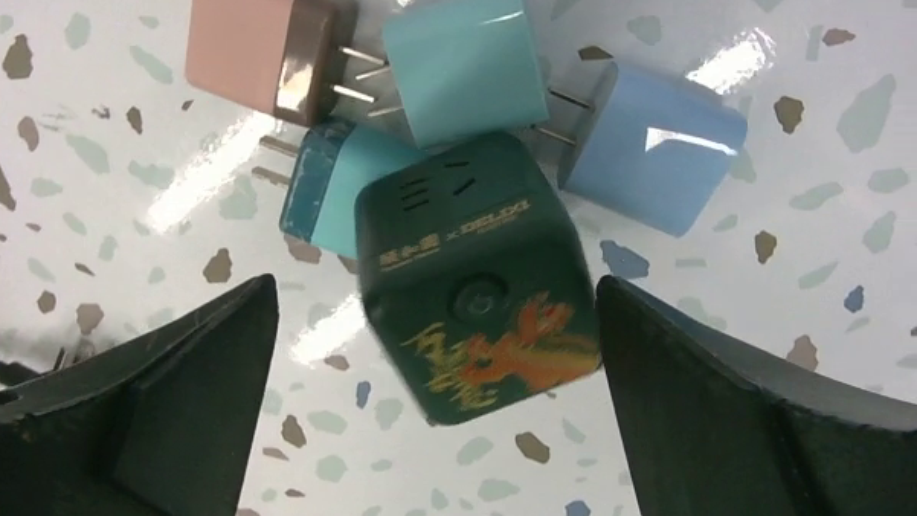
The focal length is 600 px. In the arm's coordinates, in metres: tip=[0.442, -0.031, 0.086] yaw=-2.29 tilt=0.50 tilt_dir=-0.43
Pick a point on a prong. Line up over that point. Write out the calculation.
Prong: pixel (345, 49)
Where the gripper would land: (435, 292)
Error right in the picture ≈ -0.041 m
Error up in the picture ≈ 0.049 m
Picture right, in the arm's axes = (cos(yaw), sin(yaw)) = (cos(-2.29), sin(-2.29)) = (-0.659, -0.752)
Picture up, in the arm's axes = (-sin(yaw), cos(yaw)) = (0.752, -0.659)
Move = error right * picture right + error up * picture up = -0.041 * (-0.659, -0.752) + 0.049 * (0.752, -0.659) = (0.064, -0.001) m
Goal = tip + move = (0.442, -0.031) + (0.064, -0.001) = (0.506, -0.032) m
Distance to move = sqrt(0.064^2 + (-0.001)^2) = 0.064 m
Lined up before moving (within 0.02 m)? 0.064 >= 0.02, so no
